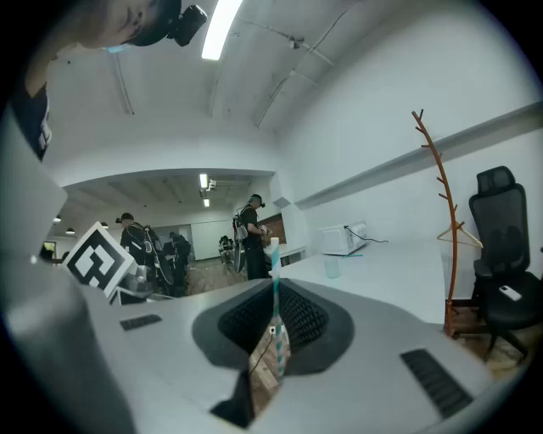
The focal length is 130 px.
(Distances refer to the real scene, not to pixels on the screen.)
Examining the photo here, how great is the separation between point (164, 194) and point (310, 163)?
6.48 metres

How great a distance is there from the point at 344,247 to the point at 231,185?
13.428 feet

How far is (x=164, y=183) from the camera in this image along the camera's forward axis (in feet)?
13.06

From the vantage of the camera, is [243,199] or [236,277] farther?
[243,199]

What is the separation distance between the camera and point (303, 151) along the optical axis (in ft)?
6.12

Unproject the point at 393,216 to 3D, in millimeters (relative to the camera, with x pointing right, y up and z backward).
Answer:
(1170, -7, -989)

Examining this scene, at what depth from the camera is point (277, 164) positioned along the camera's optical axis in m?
2.33

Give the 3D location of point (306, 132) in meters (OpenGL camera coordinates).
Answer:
(0.502, 1.284, -1.738)

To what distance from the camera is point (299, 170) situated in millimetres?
2010

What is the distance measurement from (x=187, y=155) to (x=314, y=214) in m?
2.20

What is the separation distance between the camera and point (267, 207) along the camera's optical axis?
3.32 metres

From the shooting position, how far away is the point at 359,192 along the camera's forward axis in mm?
1313

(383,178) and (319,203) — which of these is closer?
(383,178)

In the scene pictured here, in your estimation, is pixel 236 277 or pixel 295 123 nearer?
pixel 295 123

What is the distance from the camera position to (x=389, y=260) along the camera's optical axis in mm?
601

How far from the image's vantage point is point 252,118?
225.2 centimetres

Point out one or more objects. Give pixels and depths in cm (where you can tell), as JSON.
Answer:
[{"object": "cup", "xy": [331, 266], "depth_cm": 62.1}, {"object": "teal-and-white striped straw", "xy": [276, 264]}]

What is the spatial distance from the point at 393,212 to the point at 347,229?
1.967 feet
